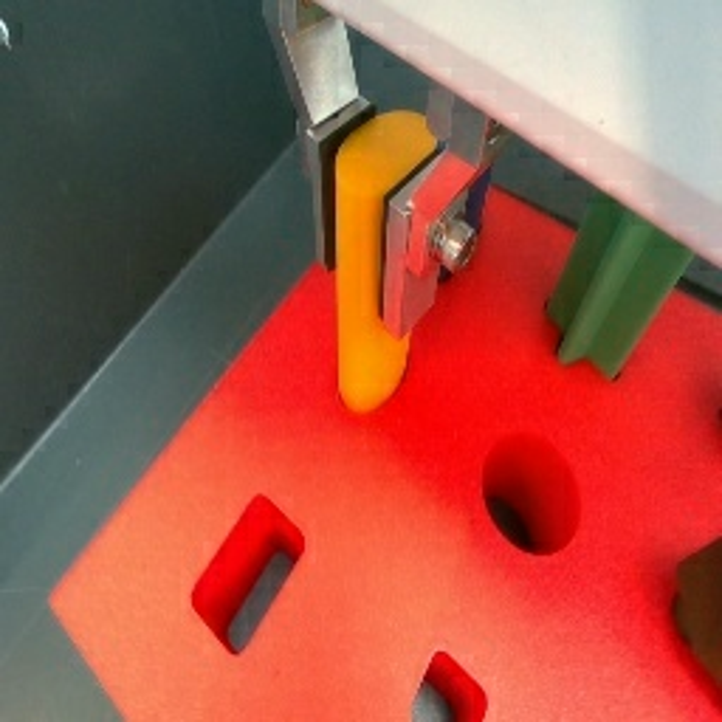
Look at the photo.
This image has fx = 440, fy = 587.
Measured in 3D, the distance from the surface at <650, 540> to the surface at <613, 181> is 127 millimetres.
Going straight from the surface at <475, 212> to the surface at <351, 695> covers 156 millimetres.
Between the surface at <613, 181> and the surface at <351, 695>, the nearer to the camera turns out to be the surface at <613, 181>.
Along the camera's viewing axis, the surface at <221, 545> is 153 millimetres out.
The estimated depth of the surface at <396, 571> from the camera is 148 millimetres.
